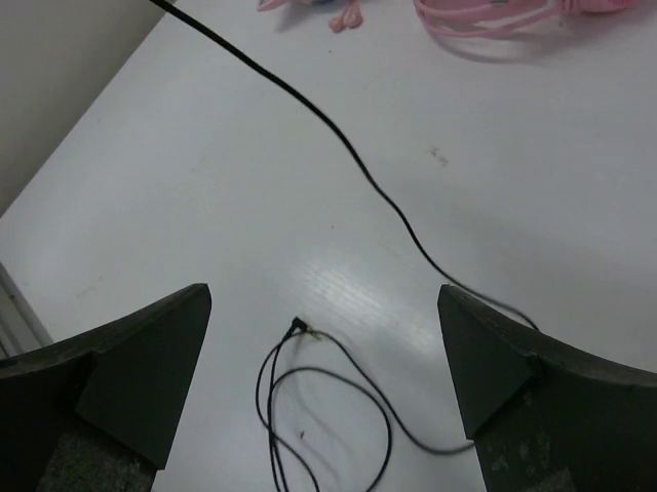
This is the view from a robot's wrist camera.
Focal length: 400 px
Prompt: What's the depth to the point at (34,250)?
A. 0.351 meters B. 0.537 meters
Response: B

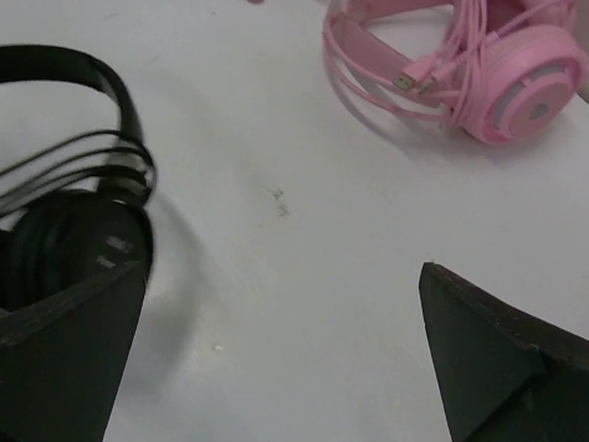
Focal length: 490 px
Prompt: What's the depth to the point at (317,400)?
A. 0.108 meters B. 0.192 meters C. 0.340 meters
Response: C

